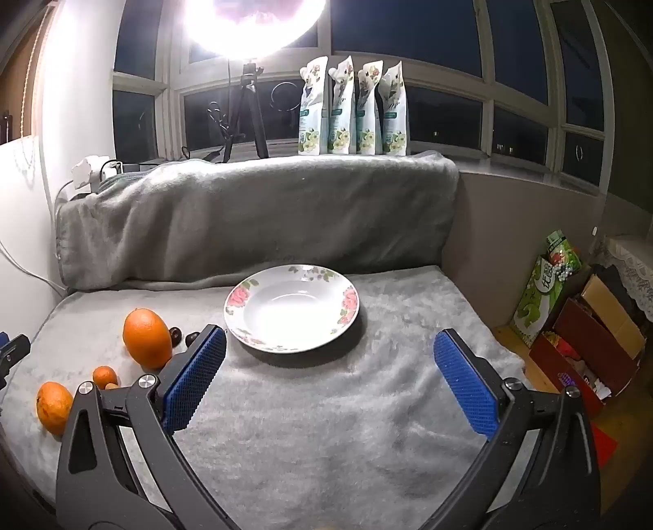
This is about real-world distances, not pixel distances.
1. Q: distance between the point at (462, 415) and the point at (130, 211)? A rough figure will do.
534 millimetres
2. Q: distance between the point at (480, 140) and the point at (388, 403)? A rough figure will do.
1415 millimetres
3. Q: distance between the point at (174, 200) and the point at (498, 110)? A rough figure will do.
1557 millimetres
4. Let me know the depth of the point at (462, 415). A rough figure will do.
183 millimetres
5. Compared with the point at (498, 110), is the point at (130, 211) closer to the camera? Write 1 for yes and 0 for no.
1
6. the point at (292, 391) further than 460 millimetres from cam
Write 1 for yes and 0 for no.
0
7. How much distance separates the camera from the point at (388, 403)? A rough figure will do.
209 millimetres
